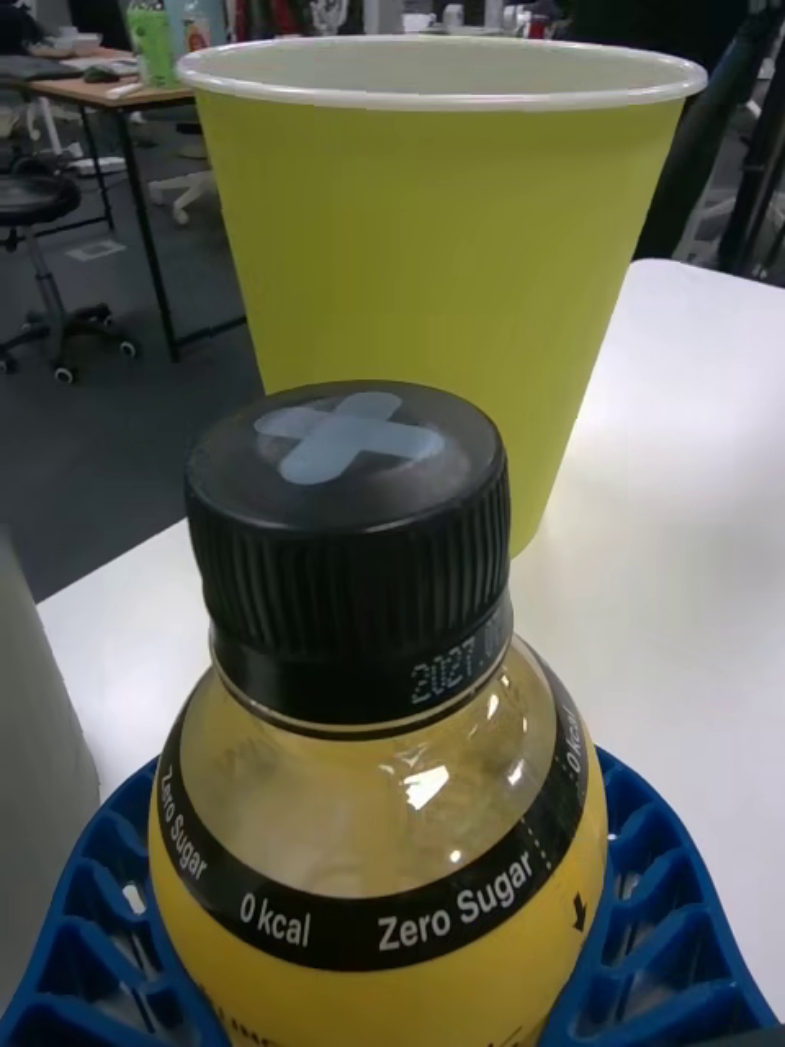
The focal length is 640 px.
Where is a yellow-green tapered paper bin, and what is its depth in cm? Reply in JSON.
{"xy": [432, 247], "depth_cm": 21.9}
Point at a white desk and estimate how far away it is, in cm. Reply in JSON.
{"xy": [689, 493], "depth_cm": 41.6}
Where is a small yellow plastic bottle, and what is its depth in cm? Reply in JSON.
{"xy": [376, 851], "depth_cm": 8.1}
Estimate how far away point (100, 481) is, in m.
1.563
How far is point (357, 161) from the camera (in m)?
0.199
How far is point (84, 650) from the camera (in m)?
0.317
